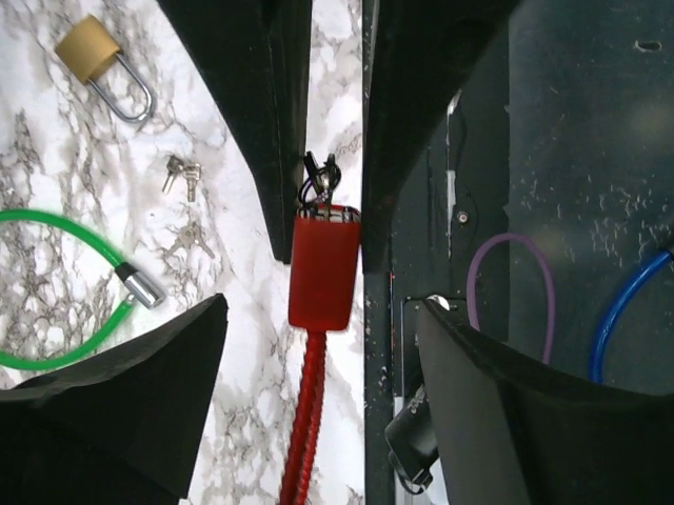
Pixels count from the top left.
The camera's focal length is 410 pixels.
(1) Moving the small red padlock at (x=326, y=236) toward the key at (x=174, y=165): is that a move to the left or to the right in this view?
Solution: left
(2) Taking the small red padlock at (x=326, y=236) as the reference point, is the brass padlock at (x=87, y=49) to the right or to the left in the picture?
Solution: left
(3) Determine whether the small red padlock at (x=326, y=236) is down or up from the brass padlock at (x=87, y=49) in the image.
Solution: down
